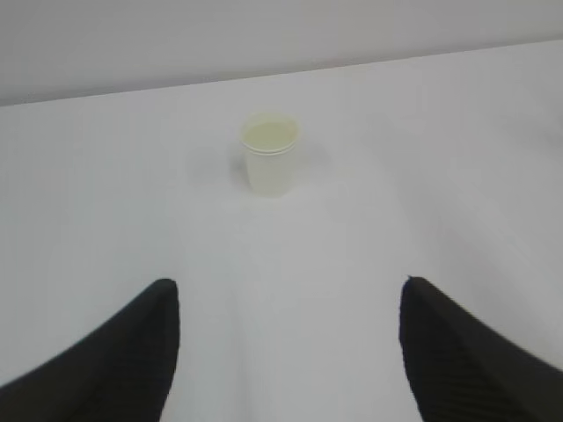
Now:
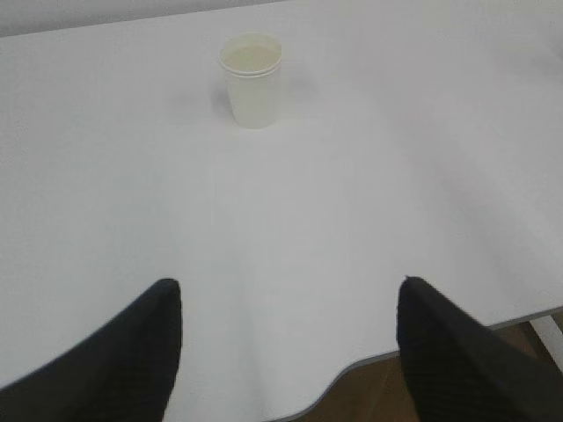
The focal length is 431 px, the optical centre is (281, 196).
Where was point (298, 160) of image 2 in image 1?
[312, 232]
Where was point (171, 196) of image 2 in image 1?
[188, 266]
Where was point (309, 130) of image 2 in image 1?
[323, 201]
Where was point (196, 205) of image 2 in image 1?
[212, 276]
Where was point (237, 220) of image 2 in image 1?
[252, 293]
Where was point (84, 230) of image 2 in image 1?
[103, 300]
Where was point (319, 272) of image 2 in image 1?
[331, 352]
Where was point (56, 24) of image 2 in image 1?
[86, 89]
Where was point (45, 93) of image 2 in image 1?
[73, 159]
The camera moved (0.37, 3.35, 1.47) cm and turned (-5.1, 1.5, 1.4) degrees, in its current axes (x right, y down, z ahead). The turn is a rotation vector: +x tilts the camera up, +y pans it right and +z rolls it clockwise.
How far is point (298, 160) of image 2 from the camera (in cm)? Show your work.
Match in image 1: (312, 232)
Lens distortion: small
Without the rotation = (312, 232) rotated by (5.1, -1.5, -1.4) degrees = (301, 193)
Disparity in y = 193 - 160 = 33 px
Pixels from centre = 193 - 196 = -3 px
Depth = (focal length * move down - pixels from centre * move ahead) / disparity = (431 * 3.35 - (-3) * 1.47) / 33 = (1443.85 - (-4.41)) / 33 = 1448.26 / 33 = 43.9 cm
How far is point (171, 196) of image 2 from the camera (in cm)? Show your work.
Match in image 1: (188, 266)
Lens distortion: small
Without the rotation = (188, 266) rotated by (5.1, -1.5, -1.4) degrees = (178, 230)
Disparity in y = 230 - 196 = 34 px
Pixels from centre = 230 - 196 = 34 px
Depth = (focal length * move down - pixels from centre * move ahead) / disparity = (431 * 3.35 - 34 * 1.47) / 34 = (1443.85 - 49.98) / 34 = 1393.87 / 34 = 41.0 cm
